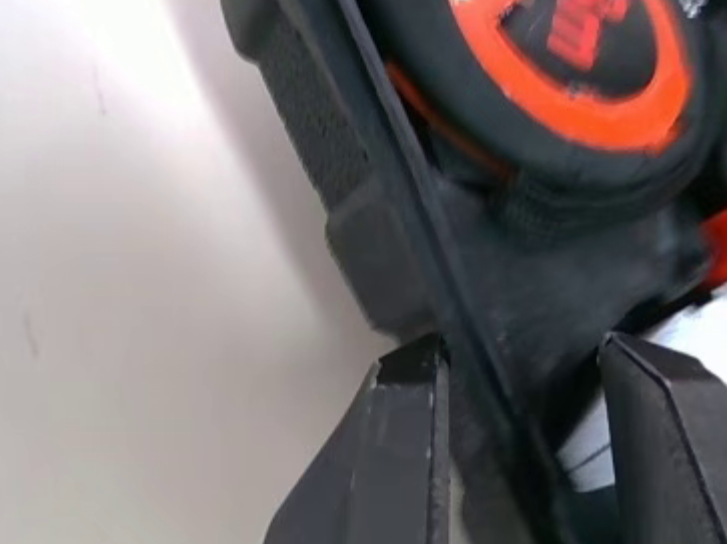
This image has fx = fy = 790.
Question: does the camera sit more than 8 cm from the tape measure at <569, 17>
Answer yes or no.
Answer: Yes

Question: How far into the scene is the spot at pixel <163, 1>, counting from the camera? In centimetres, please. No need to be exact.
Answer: Approximately 14 cm

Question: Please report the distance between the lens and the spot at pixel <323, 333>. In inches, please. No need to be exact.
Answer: Approximately 5 in

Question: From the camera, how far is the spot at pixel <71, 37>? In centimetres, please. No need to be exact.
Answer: Approximately 13 cm

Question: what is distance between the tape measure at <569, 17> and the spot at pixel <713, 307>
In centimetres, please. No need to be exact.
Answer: Approximately 5 cm

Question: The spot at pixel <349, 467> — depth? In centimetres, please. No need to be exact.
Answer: Approximately 7 cm

